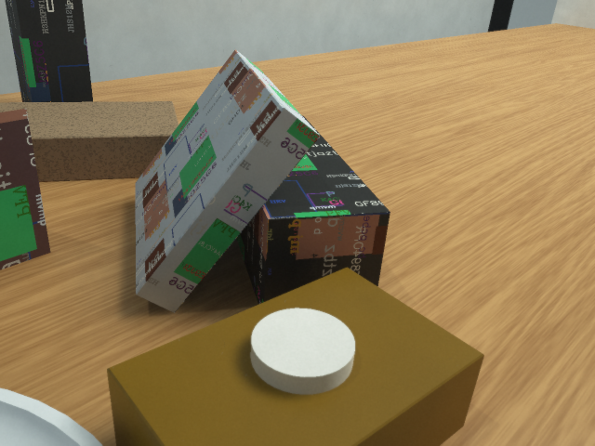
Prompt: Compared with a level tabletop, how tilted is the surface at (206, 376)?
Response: Around 0 deg

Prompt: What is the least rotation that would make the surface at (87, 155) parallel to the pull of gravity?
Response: Around 0 deg

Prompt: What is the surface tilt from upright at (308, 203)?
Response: Around 90 deg

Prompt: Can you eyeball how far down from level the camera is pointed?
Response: Around 28 deg

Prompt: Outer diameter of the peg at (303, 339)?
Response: Around 3 centimetres

